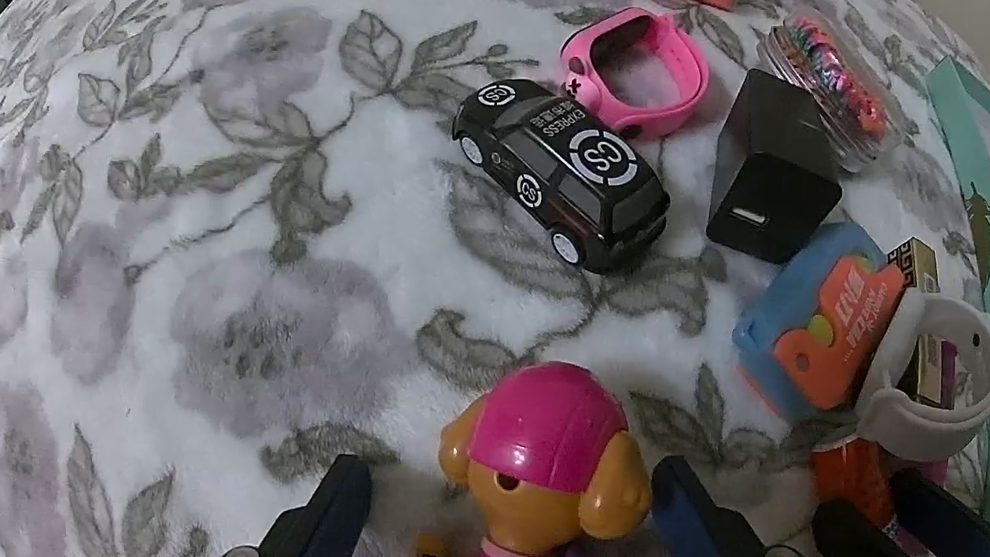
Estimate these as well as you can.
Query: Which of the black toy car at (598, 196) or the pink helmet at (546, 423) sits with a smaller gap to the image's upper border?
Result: the black toy car
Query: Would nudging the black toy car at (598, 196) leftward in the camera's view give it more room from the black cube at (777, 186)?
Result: yes
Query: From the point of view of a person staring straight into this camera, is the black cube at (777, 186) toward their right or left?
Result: left
